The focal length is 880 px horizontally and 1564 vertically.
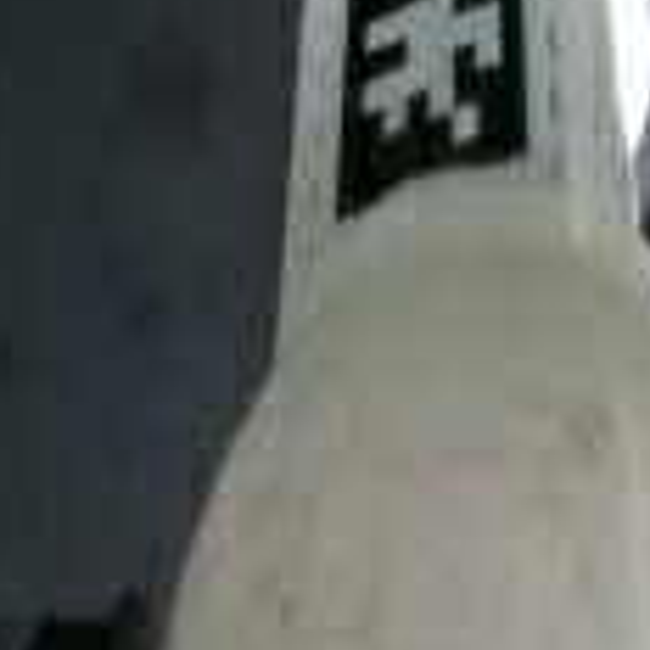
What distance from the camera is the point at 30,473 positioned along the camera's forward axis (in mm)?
212

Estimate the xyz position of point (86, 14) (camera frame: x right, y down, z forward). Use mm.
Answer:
(-49, -36, 188)

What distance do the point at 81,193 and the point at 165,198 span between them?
0.057ft

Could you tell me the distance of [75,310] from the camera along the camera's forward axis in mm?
203

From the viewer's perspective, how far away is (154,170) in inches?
7.70

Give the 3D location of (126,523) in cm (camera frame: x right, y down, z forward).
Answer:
(-4.6, 2.6, 21.6)

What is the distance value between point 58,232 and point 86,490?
3.6 cm

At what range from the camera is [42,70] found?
191mm

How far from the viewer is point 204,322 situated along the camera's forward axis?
20.4cm

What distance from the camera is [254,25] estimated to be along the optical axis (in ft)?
0.617

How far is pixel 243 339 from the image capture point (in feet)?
0.672

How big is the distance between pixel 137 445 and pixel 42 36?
0.056 m

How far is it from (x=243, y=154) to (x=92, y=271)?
3.6 centimetres

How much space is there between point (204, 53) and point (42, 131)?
0.035 meters

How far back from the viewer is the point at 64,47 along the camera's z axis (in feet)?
0.621

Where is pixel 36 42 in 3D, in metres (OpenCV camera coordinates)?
(-0.059, -0.033, 0.189)

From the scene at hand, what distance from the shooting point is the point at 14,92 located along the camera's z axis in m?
0.192
